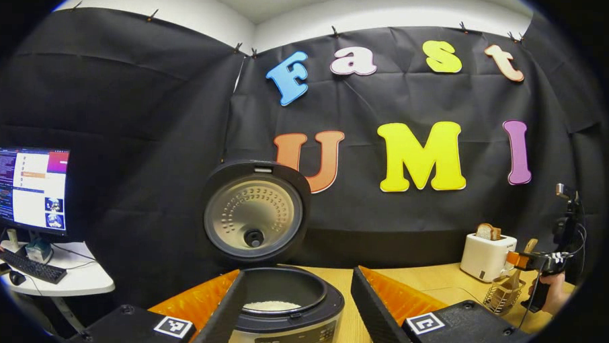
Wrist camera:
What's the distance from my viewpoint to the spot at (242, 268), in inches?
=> About 15.3 inches.
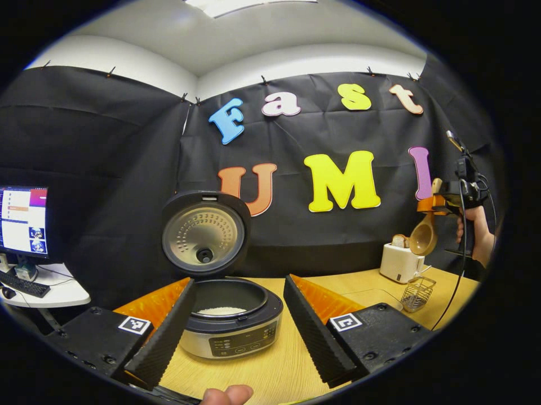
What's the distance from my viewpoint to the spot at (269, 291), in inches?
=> About 13.0 inches.
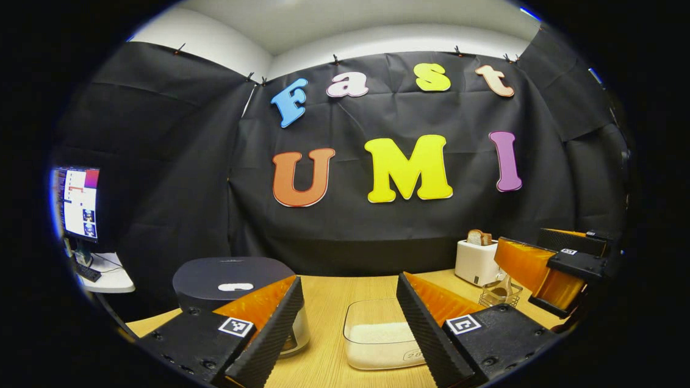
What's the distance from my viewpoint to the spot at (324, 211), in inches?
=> About 30.4 inches.
